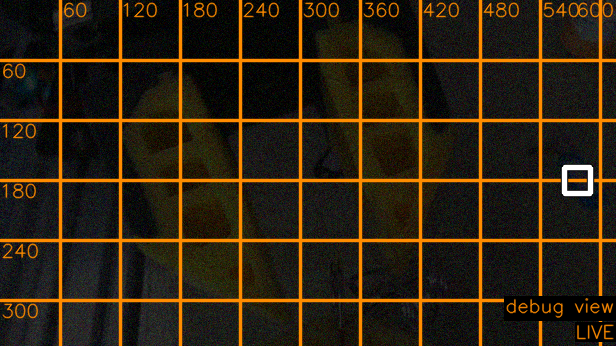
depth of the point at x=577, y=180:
0.358 m
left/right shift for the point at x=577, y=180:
right: 0.183 m
